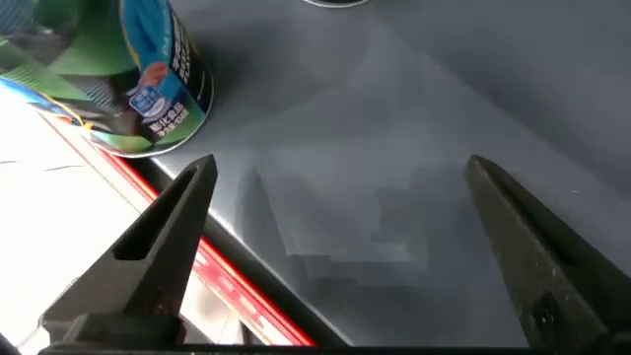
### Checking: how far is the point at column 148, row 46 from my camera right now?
Close to 11.3 cm.

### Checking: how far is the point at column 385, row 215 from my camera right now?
Close to 14.8 cm.

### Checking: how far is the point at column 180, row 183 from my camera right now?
Close to 10.9 cm.

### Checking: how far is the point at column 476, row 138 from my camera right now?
Close to 15.8 cm.

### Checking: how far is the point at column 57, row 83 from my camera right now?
Close to 9.8 cm.

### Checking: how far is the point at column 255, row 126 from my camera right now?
Close to 15.7 cm.

